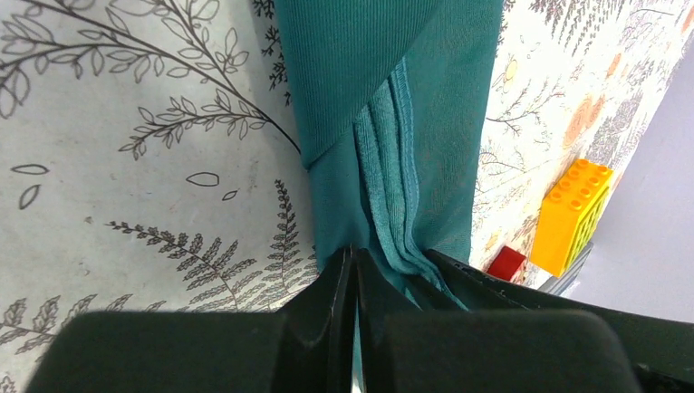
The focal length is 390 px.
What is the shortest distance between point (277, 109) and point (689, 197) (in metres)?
0.73

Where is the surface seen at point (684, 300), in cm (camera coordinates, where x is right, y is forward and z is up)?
(56.5, 62.4, -17.3)

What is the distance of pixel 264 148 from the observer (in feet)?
0.35

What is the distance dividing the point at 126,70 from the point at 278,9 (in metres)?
0.04

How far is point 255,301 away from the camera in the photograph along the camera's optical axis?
0.428 feet

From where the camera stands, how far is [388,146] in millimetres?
133

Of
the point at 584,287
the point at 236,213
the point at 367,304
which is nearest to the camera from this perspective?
the point at 367,304

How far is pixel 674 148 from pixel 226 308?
2.369ft

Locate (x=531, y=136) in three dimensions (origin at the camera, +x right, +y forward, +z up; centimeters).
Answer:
(11.7, 24.2, 3.8)

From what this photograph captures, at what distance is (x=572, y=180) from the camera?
13.05 inches

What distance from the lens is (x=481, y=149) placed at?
200 mm

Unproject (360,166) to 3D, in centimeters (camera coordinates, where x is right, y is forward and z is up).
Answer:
(0.5, 13.1, 1.0)

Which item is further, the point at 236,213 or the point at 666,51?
the point at 666,51

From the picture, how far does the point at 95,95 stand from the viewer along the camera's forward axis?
0.07 m

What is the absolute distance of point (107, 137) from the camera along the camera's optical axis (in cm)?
7.9

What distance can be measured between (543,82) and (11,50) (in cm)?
23.1

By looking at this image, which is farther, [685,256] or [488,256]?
[685,256]

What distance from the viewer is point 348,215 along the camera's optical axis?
13.3cm

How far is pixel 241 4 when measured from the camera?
8.6 cm

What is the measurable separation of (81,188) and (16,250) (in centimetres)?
1.6

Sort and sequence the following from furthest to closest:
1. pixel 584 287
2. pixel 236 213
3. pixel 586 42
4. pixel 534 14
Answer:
pixel 584 287 > pixel 586 42 > pixel 534 14 > pixel 236 213

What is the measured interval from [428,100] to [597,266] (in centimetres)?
74.7
